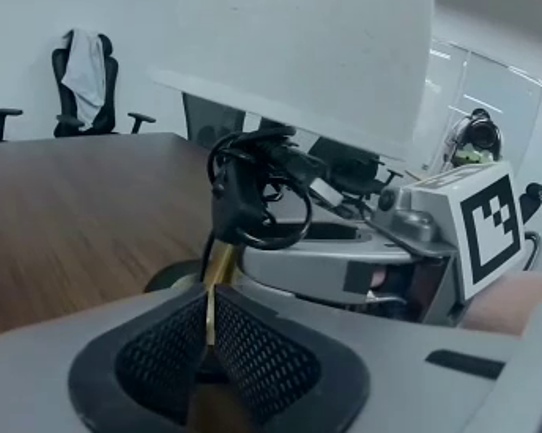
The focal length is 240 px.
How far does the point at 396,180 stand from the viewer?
2928 mm

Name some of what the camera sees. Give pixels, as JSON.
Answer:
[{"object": "thin brass stem", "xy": [211, 299]}]

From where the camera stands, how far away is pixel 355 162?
257.6 centimetres

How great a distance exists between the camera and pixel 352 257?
0.144m

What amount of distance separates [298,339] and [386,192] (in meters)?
0.161

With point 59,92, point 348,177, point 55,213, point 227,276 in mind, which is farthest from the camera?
point 348,177

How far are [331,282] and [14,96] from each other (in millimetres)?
1769

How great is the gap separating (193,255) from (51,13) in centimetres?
171.0

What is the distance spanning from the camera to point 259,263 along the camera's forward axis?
156mm

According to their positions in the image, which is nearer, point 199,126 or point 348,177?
point 199,126

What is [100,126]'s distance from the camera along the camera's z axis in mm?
1298

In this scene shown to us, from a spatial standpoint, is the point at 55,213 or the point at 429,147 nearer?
the point at 55,213

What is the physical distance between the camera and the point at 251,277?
160 millimetres

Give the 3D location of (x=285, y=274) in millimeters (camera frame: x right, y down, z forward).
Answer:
(10, 36, 154)

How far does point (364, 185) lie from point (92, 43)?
2.684 meters

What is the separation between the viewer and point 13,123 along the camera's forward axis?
0.824 metres

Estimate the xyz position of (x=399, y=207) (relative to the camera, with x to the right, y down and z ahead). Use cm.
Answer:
(10.0, -0.5, 18.4)

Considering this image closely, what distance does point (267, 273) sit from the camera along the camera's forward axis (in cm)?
15.6
